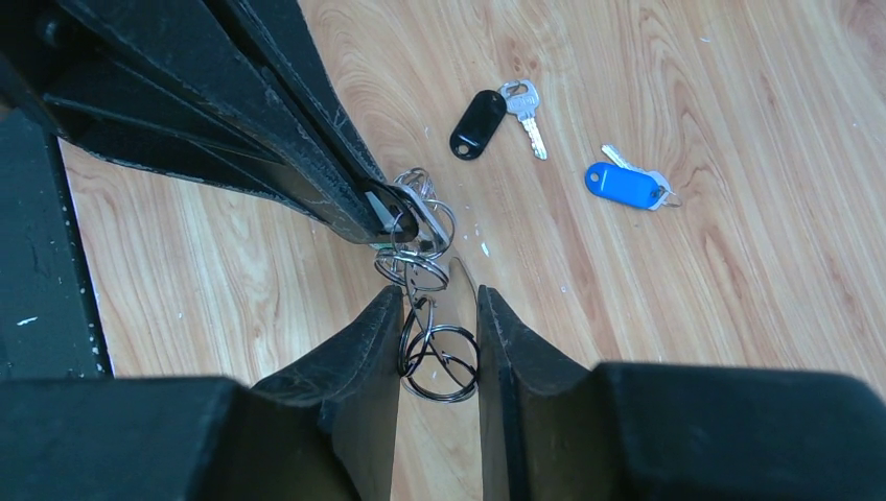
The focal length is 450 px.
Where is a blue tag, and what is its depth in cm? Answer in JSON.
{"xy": [626, 187], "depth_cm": 28.0}
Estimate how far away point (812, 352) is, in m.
0.289
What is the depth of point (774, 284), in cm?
29.2
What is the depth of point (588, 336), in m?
0.270
